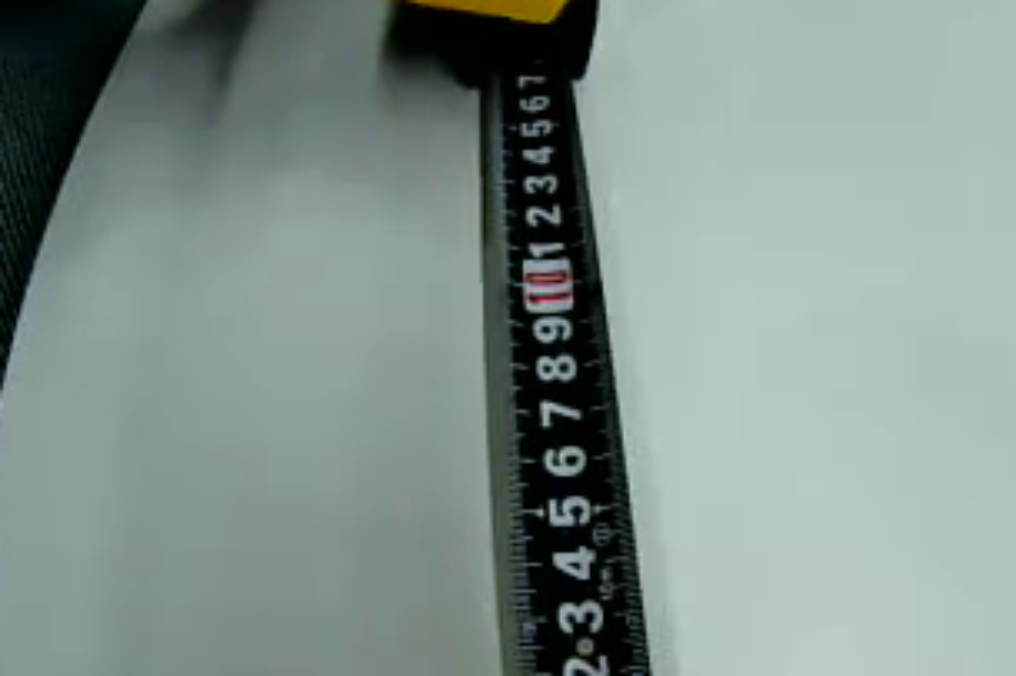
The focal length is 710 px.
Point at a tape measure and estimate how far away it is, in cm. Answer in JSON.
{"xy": [571, 571], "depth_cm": 11.7}
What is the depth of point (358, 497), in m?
0.15
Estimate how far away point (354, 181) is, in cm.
18.1
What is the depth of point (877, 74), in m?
0.20
